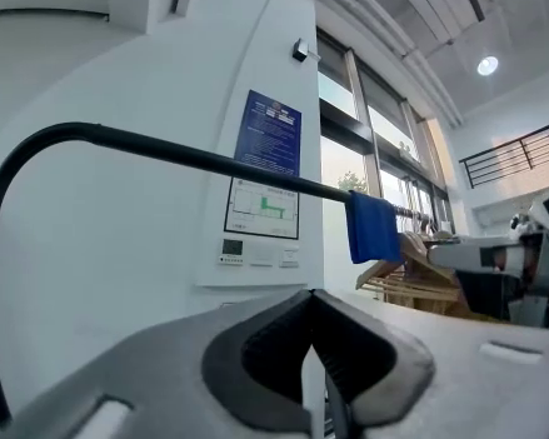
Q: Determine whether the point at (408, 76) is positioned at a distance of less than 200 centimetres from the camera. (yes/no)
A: No
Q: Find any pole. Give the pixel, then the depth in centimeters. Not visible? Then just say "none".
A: (151, 146), 20.3 centimetres
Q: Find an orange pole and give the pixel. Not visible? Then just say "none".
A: none
